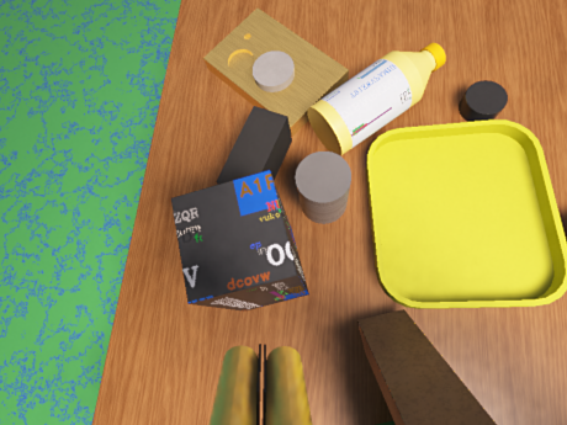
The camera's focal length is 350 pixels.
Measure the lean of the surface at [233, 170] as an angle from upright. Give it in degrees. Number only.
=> 90
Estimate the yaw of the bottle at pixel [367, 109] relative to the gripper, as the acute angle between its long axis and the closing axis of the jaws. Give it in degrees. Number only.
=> 35
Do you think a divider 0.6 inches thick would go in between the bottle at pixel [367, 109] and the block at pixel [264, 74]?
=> No.
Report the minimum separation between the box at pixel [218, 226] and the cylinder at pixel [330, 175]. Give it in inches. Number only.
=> 0.9
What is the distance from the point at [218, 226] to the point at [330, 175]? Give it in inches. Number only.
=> 5.8
